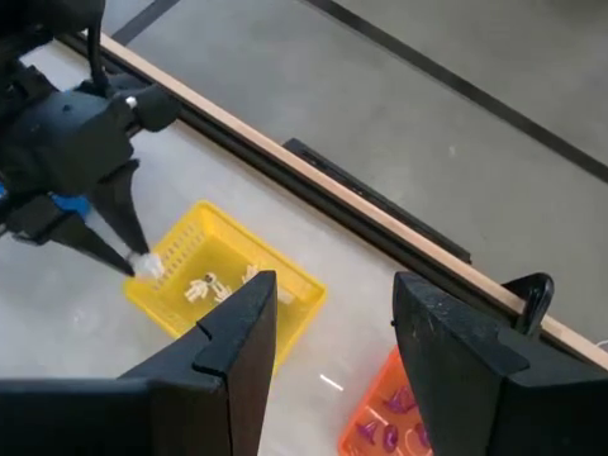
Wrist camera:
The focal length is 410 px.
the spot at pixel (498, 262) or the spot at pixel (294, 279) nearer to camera the spot at pixel (294, 279)
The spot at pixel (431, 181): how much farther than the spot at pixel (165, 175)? 100.7 cm
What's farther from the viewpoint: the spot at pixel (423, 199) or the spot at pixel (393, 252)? the spot at pixel (423, 199)
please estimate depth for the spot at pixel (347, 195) 46.2 cm
